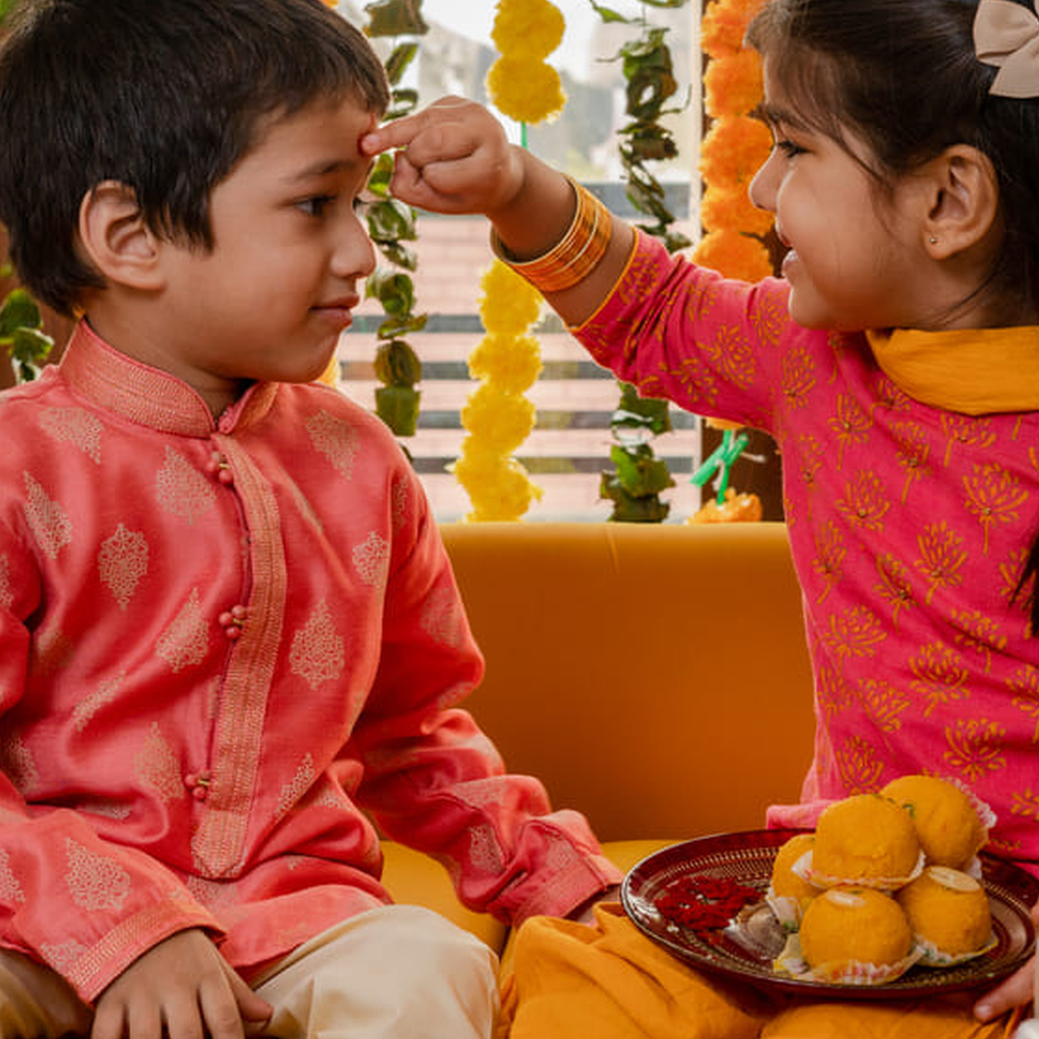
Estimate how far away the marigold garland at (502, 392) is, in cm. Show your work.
Edge pixels: (497, 261), (497, 521)
Actual size: about 29.3 cm
Size in pixels = 521 - 261 = 260 px
Focal length: about 1900 px
Distance from the camera = focal length * actual size / size in pixels = 1900 * 29.3 / 260 = 214.1 cm
